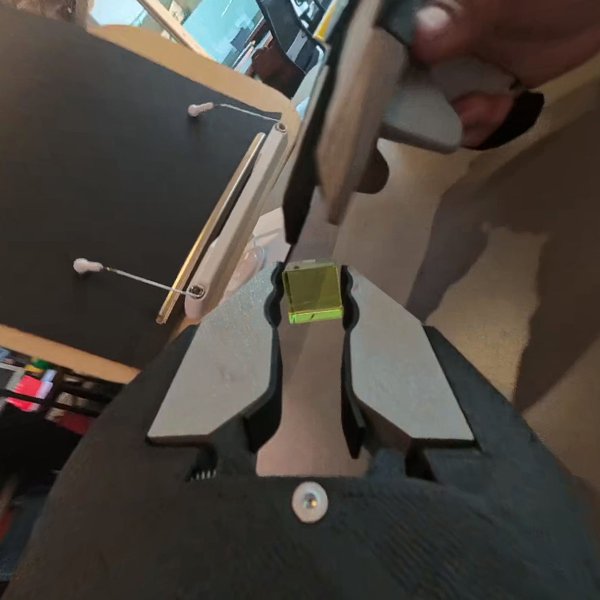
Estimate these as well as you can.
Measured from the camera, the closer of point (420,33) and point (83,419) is point (420,33).
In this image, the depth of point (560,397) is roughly twelve centimetres.
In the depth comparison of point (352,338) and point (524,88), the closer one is point (352,338).
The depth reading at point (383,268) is twenty-three centimetres.
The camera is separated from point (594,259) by thirteen centimetres.
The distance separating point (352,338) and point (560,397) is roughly ten centimetres.
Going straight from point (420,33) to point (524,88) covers nine centimetres.
